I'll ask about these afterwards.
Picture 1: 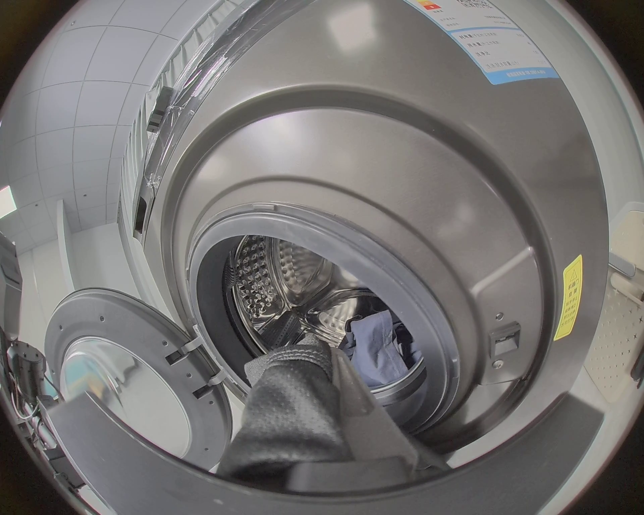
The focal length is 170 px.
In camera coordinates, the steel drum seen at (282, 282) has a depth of 54.6 cm.
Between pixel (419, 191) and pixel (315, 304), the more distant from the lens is pixel (315, 304).
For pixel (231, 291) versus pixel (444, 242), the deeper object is pixel (231, 291).
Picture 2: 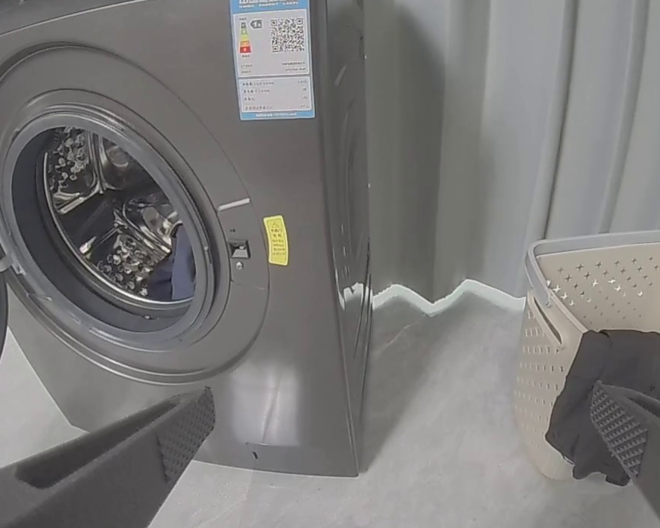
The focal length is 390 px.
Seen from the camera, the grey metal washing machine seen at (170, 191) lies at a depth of 39.0 cm.
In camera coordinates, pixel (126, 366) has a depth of 57.6 cm.
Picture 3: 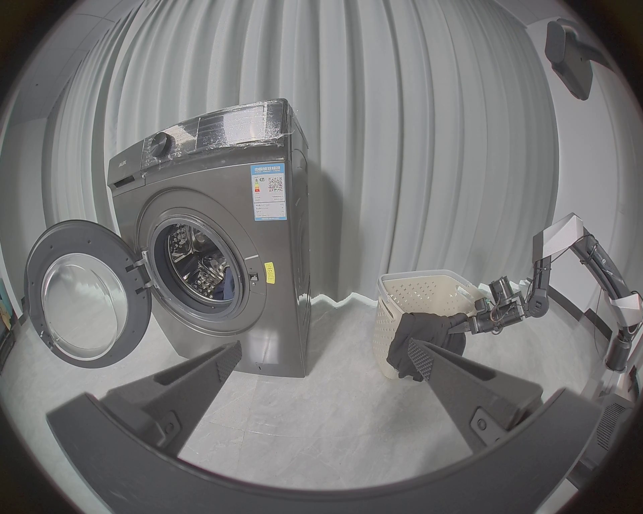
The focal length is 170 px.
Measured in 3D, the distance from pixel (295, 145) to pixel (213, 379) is 41.5 cm.
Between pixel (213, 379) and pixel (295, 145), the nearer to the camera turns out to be pixel (213, 379).
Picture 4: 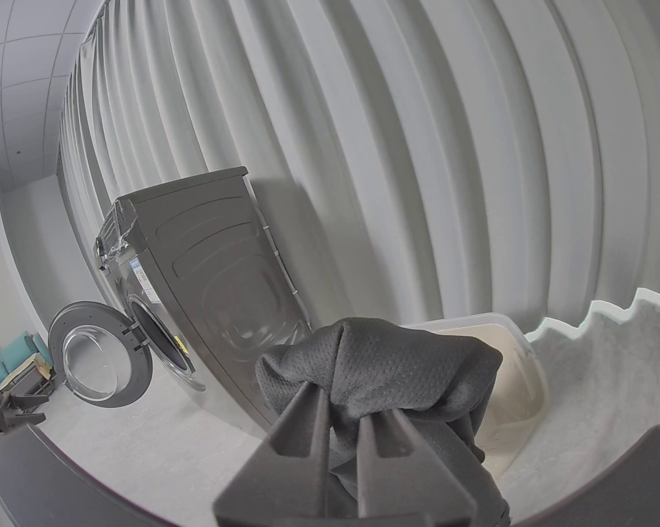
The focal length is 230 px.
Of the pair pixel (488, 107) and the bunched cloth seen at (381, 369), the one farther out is pixel (488, 107).
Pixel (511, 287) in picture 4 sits 63.1 cm from the camera.
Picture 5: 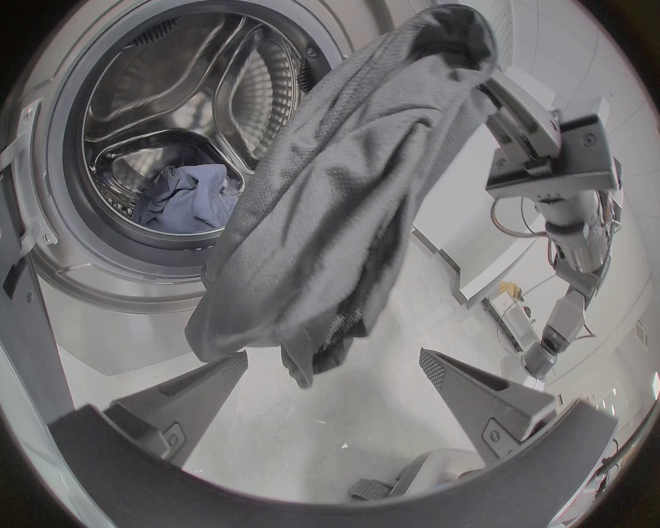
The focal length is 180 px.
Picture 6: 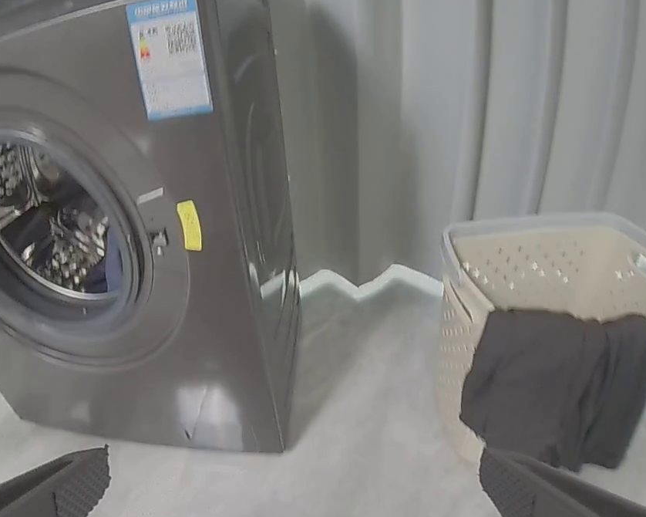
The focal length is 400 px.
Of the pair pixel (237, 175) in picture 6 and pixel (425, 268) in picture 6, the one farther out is pixel (425, 268) in picture 6.
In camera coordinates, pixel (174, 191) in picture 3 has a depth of 31.8 cm.
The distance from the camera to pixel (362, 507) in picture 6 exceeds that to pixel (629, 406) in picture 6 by 10.2 cm.
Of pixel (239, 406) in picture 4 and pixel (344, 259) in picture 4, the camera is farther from pixel (344, 259) in picture 4.
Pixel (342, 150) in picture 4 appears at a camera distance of 70.5 cm.
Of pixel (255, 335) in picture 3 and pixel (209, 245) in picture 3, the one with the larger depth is pixel (209, 245) in picture 3.
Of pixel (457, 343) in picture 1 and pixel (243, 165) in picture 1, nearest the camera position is pixel (457, 343) in picture 1.
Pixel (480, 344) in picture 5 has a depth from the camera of 120.8 cm.
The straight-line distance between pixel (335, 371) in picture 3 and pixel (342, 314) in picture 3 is 35.5 cm.
